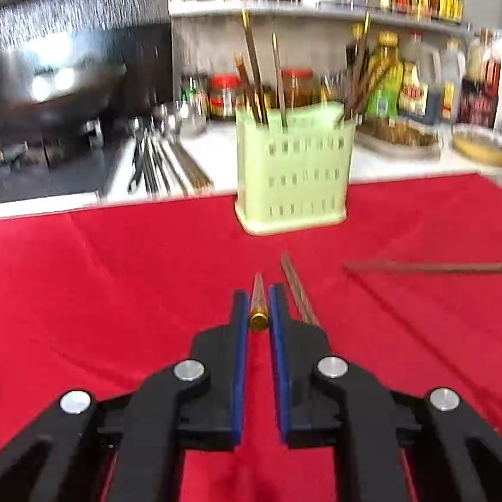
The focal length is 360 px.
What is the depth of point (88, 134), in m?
0.68
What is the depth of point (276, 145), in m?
0.40
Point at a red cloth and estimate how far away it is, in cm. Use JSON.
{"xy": [21, 311], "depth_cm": 31.0}
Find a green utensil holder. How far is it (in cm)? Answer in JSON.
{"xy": [295, 170], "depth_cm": 42.0}
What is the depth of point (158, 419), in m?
0.06
